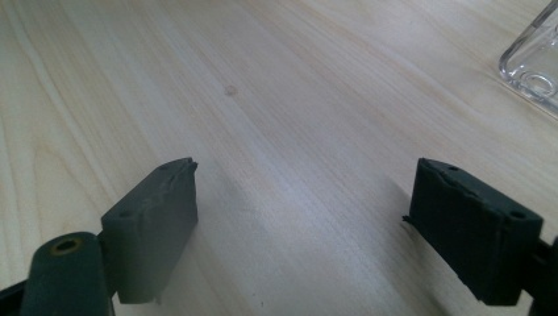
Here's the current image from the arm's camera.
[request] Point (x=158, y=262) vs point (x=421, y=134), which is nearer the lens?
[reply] Point (x=158, y=262)
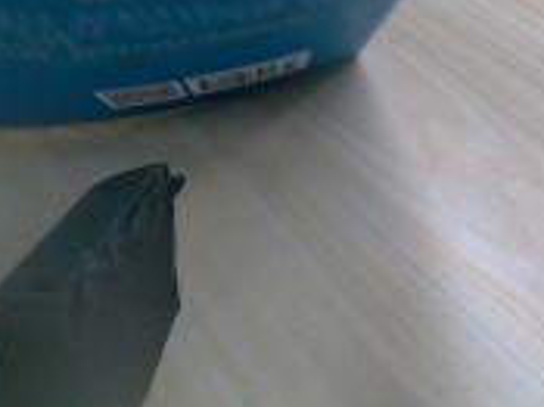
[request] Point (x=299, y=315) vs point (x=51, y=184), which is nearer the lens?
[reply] Point (x=299, y=315)
